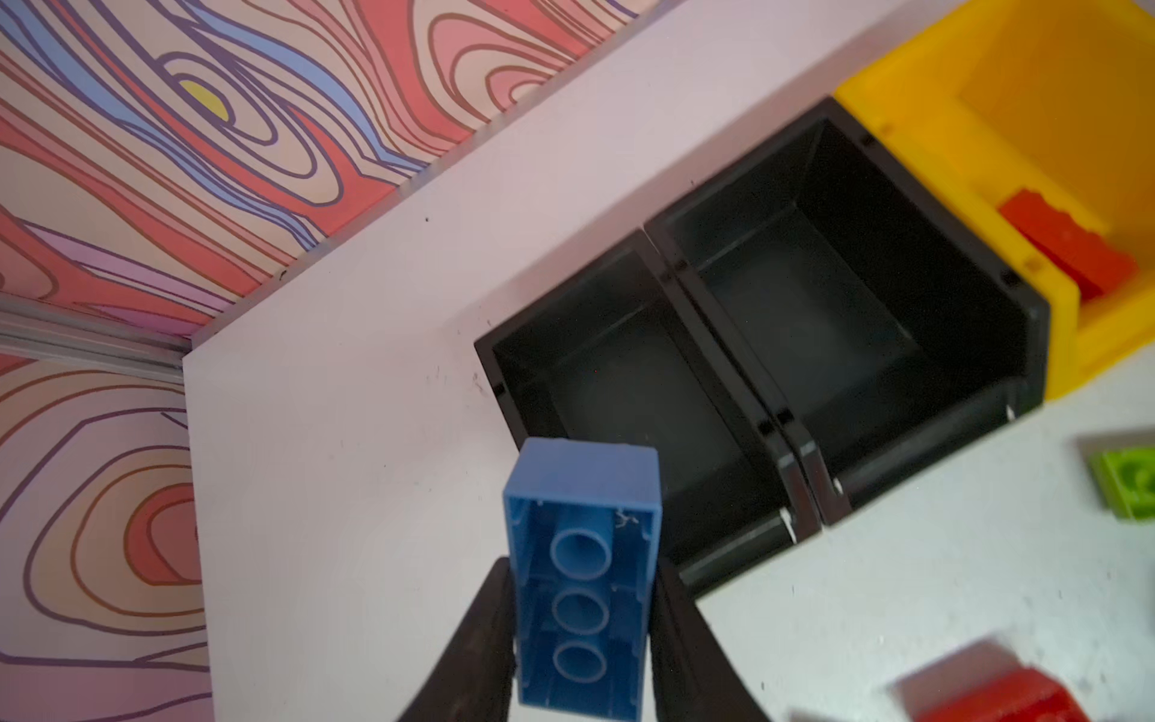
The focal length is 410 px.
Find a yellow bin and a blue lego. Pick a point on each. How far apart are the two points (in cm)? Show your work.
Yellow bin: at (1012, 101), depth ≈ 24.1 cm
Blue lego: at (583, 492), depth ≈ 7.8 cm
Gap across the image ≈ 30.6 cm
Depth gap = 24.1 − 7.8 = 16.3 cm
Straight-line distance = √(gap across the image² + depth gap²) = √(30.6² + 16.3²) = 34.7 cm
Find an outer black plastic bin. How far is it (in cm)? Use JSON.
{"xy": [880, 329], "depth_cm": 25.4}
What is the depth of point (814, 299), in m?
0.269
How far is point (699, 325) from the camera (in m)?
0.211
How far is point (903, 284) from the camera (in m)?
0.230
